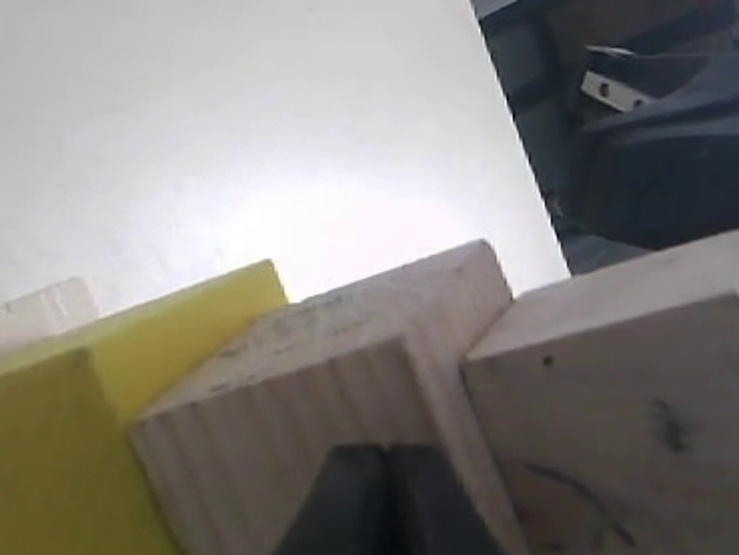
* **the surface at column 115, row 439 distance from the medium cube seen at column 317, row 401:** 4 centimetres
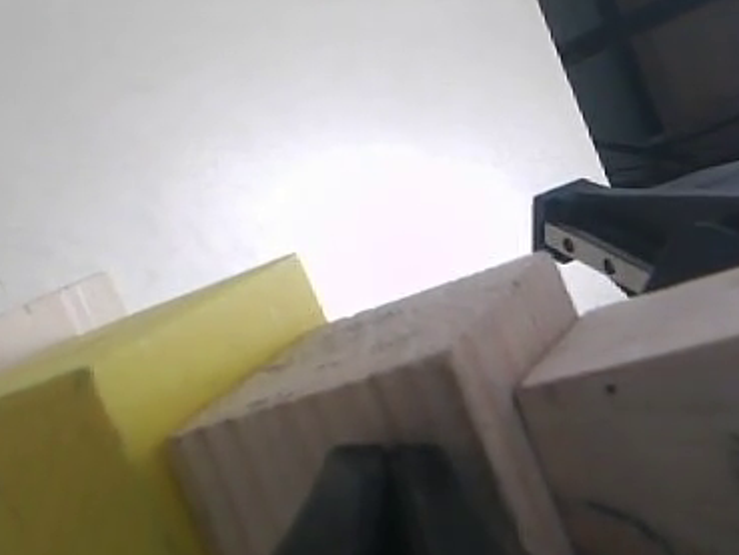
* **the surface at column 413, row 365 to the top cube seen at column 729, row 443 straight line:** 4 centimetres
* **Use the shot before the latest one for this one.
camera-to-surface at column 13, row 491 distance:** 16 centimetres
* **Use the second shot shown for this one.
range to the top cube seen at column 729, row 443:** 12 centimetres
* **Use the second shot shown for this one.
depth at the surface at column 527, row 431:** 13 centimetres
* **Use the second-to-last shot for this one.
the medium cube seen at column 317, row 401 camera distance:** 14 centimetres
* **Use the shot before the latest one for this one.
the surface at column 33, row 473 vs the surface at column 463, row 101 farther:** the surface at column 463, row 101
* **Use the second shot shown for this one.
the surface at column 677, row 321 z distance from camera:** 13 centimetres
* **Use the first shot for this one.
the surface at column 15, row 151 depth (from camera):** 35 centimetres
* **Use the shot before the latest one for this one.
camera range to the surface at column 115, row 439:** 15 centimetres
